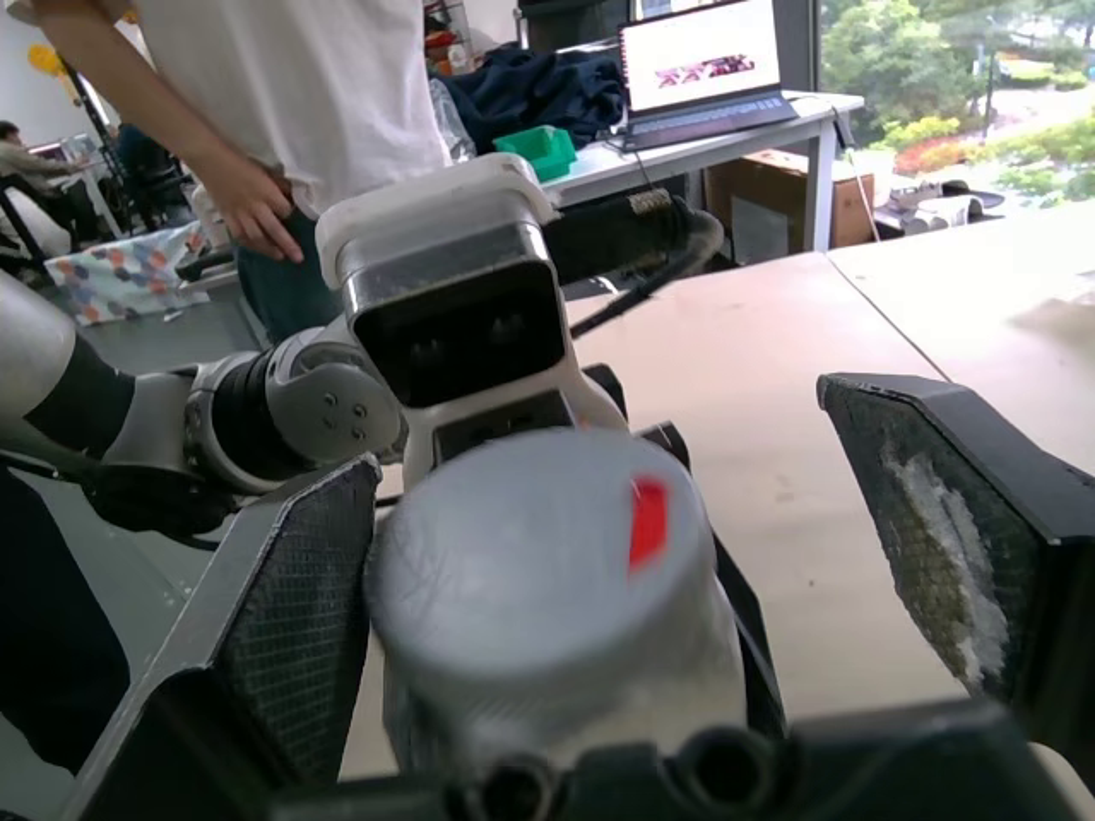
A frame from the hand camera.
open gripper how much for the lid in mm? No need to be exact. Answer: 45
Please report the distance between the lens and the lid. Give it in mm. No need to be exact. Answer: 85
